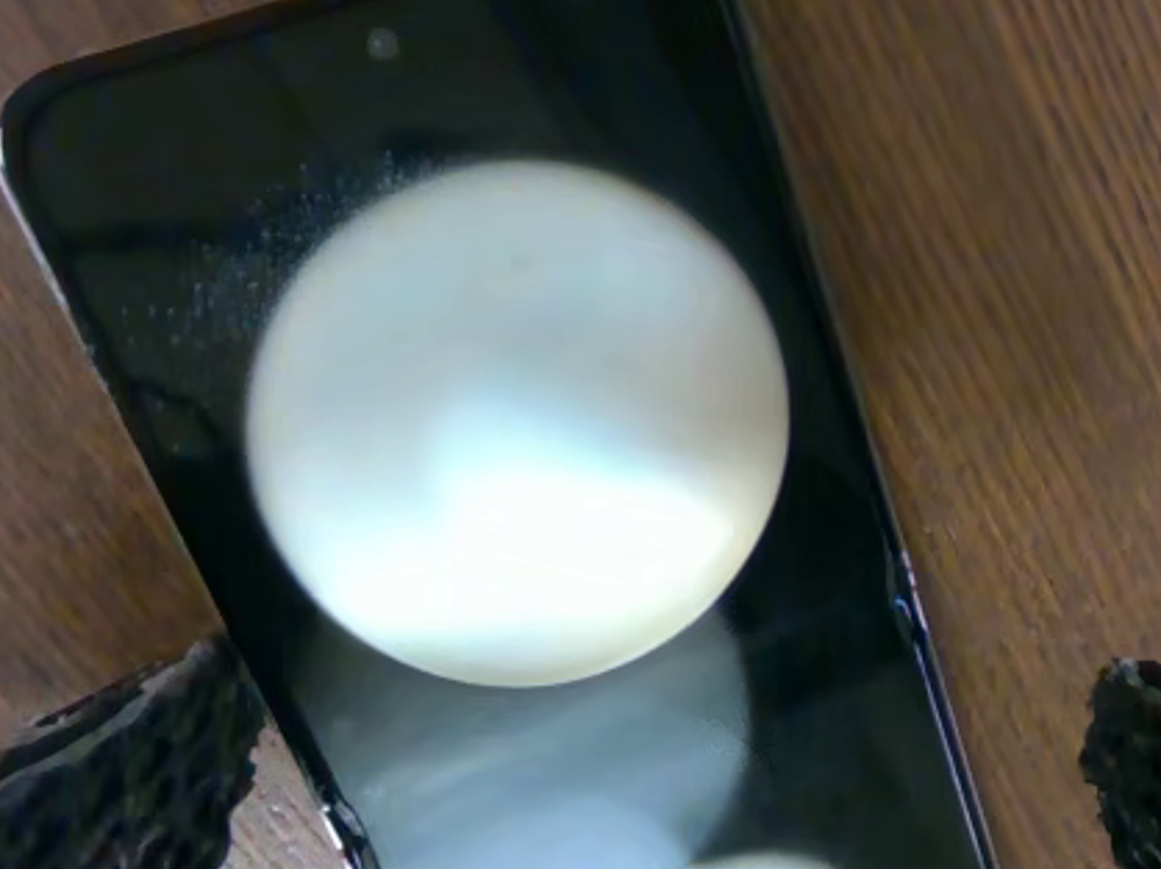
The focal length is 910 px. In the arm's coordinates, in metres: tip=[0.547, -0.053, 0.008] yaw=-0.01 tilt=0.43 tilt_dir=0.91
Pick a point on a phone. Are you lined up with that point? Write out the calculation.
Phone: pixel (754, 756)
Where the gripper would land: (648, 645)
Error right in the image ≈ 0.015 m
Error up in the image ≈ -0.018 m
Image right, in the arm's axes = (cos(yaw), sin(yaw)) = (cos(-0.01), sin(-0.01)) = (1.000, -0.010)
Image up, in the arm's axes = (-sin(yaw), cos(yaw)) = (0.010, 1.000)
Move = error right · image right + error up · image up = 0.015 · (1.000, -0.010) + (-0.018) · (0.010, 1.000) = (0.015, -0.018) m
Goal = tip + move = (0.547, -0.053) + (0.015, -0.018) = (0.562, -0.071) m
Length of the move = √(0.015² + (-0.018)²) = 0.023 m
Lined up (within 0.02 m)? 0.023 ≥ 0.02, so no
